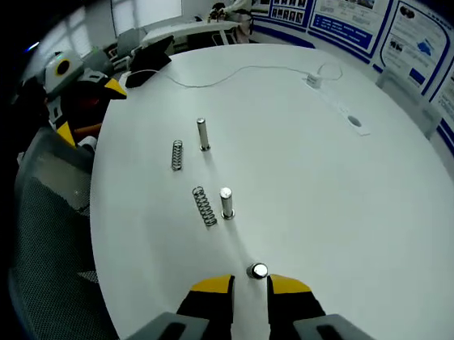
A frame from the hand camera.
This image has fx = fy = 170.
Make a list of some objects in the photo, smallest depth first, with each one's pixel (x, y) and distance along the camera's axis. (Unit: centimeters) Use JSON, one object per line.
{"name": "silver metal pin", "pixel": [226, 194], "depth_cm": 16.3}
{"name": "silver metal pin", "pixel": [201, 122], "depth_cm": 20.7}
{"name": "metal coil spring", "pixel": [202, 203], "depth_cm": 21.4}
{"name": "metal coil spring", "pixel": [177, 145], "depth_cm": 24.8}
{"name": "white power strip", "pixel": [313, 81], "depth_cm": 37.8}

